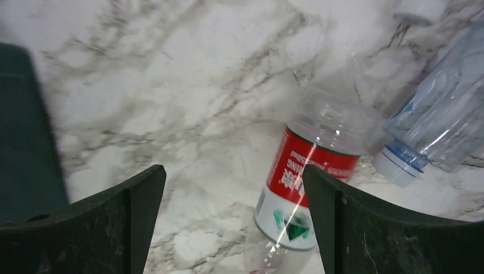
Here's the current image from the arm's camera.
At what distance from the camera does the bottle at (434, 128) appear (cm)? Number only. 20.8
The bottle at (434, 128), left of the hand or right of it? right
